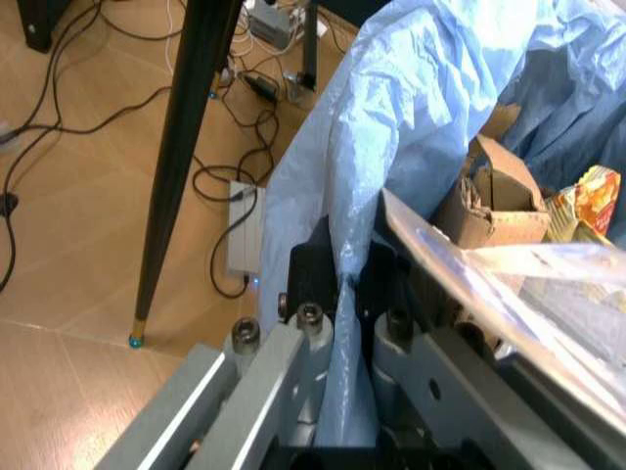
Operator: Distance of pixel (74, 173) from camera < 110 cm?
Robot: yes
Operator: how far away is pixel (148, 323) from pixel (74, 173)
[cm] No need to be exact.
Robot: 39 cm
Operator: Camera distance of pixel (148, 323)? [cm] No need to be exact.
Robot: 77 cm
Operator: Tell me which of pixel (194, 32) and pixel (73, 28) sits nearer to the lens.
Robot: pixel (194, 32)
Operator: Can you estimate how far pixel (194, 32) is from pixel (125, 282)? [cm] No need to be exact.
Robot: 62 cm
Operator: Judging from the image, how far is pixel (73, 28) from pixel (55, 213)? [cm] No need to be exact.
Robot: 57 cm
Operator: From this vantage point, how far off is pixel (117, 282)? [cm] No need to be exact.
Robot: 79 cm
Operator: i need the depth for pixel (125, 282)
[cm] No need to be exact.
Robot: 79 cm
